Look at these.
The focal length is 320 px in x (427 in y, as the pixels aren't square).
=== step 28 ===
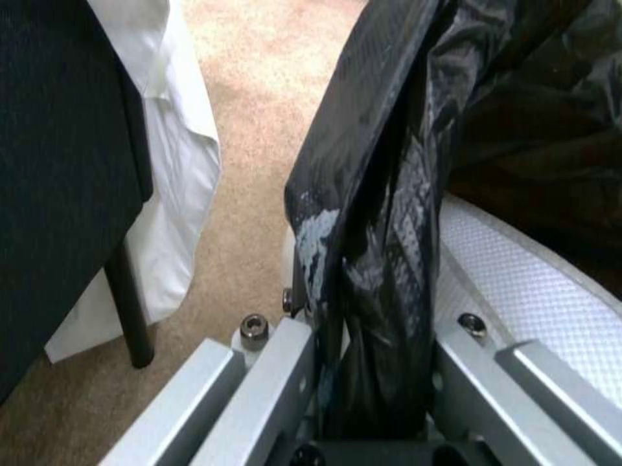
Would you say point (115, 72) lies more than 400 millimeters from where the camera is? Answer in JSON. {"value": false}
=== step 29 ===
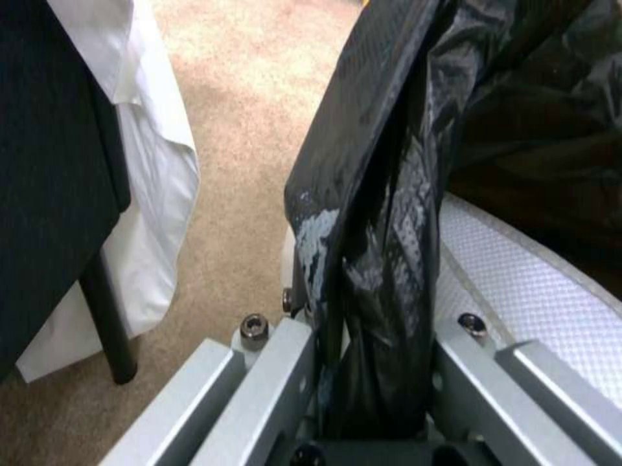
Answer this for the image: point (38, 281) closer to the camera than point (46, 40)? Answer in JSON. {"value": false}
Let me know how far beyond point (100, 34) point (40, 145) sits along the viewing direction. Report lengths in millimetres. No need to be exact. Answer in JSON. {"value_mm": 29}
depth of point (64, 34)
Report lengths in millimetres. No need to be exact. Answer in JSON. {"value_mm": 171}
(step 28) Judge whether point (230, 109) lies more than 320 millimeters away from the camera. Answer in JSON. {"value": true}
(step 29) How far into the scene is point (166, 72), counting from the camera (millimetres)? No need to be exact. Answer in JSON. {"value_mm": 152}
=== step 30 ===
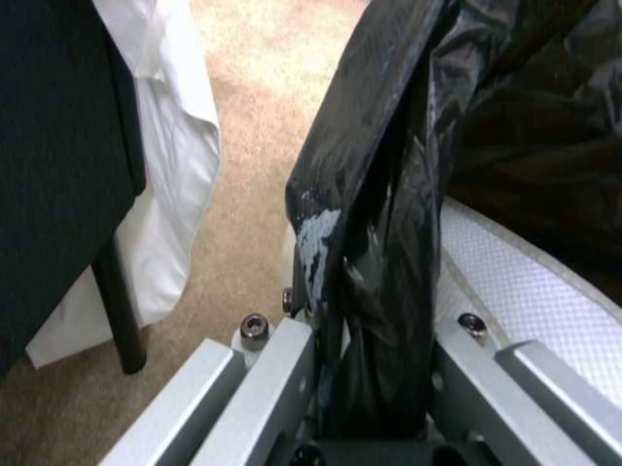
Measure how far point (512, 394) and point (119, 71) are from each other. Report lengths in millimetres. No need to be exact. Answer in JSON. {"value_mm": 238}
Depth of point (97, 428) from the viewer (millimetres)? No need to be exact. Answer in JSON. {"value_mm": 331}
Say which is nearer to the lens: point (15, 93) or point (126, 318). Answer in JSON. {"value": "point (15, 93)"}
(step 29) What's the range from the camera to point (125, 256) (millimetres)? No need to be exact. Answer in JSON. {"value_mm": 311}
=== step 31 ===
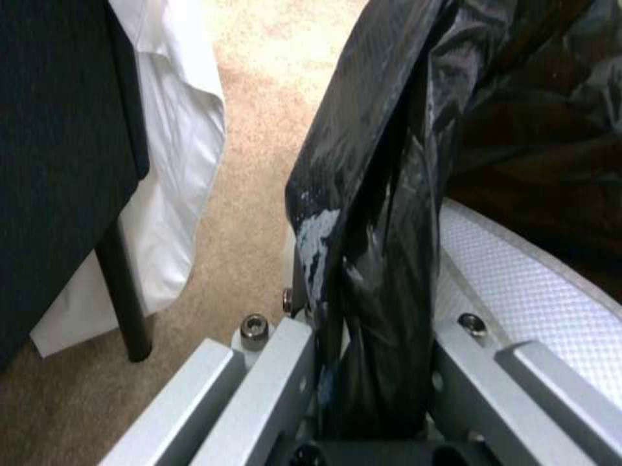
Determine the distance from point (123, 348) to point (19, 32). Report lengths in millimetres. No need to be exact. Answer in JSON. {"value_mm": 306}
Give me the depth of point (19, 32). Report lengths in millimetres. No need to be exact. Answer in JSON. {"value_mm": 133}
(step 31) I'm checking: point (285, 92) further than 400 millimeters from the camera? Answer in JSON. {"value": true}
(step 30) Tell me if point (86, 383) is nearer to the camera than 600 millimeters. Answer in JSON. {"value": true}
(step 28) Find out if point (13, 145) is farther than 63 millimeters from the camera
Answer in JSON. {"value": true}
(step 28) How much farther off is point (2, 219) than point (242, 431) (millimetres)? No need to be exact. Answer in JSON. {"value_mm": 87}
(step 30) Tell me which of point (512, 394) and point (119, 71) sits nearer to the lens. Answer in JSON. {"value": "point (512, 394)"}
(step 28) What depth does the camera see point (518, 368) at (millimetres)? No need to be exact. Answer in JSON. {"value_mm": 79}
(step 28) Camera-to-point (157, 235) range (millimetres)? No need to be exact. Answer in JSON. {"value_mm": 328}
